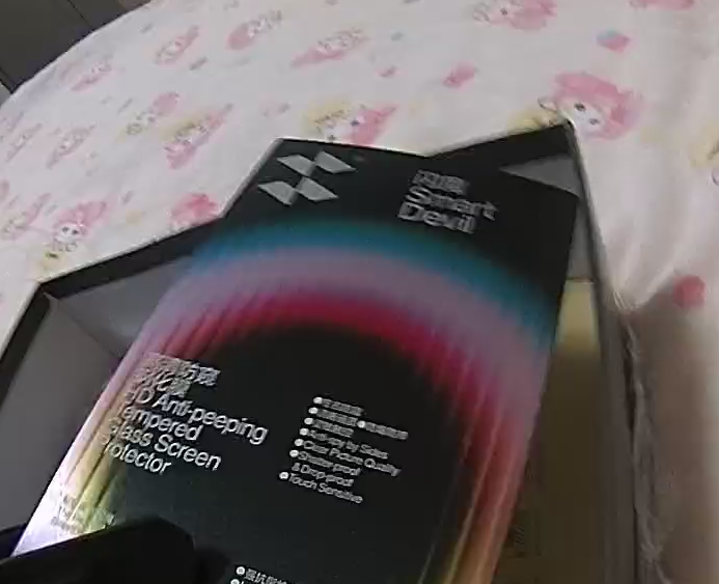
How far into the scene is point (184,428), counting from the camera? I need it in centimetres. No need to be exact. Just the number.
14
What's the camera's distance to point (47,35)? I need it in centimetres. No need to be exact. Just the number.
249
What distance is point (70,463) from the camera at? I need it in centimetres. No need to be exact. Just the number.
14
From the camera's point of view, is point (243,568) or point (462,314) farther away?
point (462,314)
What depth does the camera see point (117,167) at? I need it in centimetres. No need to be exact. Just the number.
67
